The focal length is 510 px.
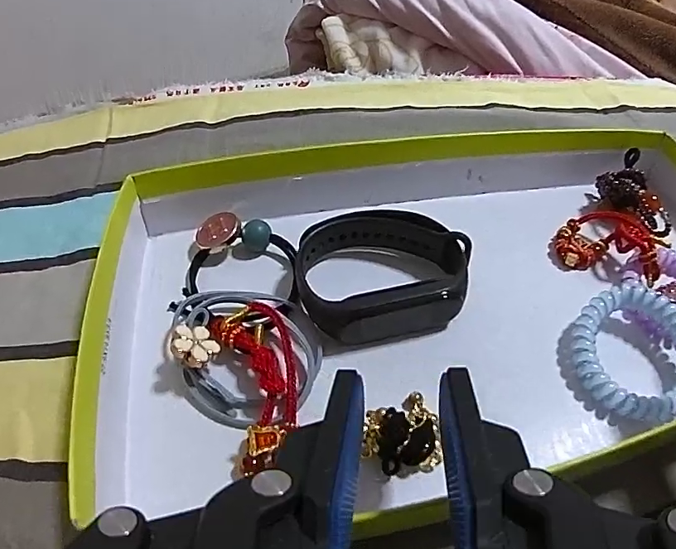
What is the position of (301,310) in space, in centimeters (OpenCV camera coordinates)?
(-1.4, 1.3, 18.5)

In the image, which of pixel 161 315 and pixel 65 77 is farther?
pixel 65 77

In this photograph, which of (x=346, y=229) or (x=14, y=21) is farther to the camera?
(x=14, y=21)

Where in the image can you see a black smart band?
(382, 276)

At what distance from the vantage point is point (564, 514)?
67 millimetres

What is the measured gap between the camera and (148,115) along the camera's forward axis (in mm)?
300

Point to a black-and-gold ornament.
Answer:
[403, 434]

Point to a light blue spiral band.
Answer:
(630, 355)

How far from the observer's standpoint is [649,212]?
20.3 centimetres

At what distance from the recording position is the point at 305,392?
0.163 metres

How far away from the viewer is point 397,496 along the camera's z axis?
0.461 feet

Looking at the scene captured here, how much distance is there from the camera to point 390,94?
0.312m

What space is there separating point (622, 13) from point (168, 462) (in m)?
0.642

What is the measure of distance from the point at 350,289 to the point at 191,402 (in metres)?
0.075

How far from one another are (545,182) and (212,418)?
19.3cm

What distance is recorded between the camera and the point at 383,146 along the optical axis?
8.59 inches

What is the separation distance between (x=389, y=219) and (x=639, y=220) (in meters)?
0.121

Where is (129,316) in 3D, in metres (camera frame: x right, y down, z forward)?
(-0.081, 0.017, 0.185)

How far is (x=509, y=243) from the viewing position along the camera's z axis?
0.709ft

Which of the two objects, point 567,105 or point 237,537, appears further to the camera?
point 567,105
